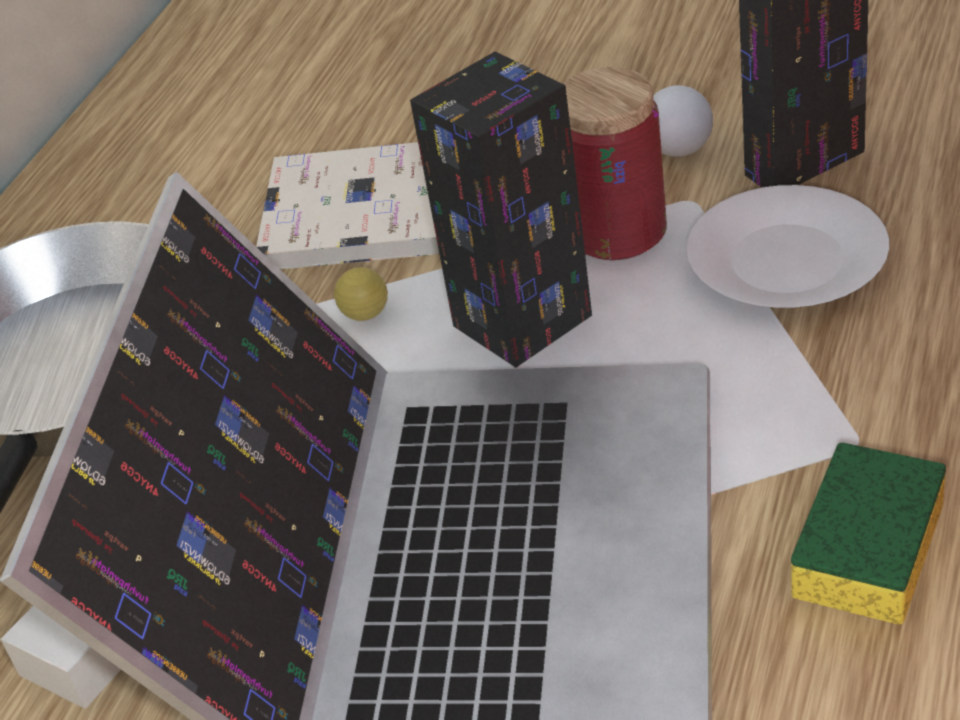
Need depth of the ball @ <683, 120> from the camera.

About 127.2 cm

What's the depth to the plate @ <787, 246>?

About 119.9 cm

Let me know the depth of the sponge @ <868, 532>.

About 94.2 cm

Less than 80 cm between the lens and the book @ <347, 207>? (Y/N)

N

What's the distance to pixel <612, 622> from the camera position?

About 94.7 cm

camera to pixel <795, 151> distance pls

About 123.9 cm

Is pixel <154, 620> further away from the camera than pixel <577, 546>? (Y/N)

N

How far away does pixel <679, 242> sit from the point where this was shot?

About 122.7 cm

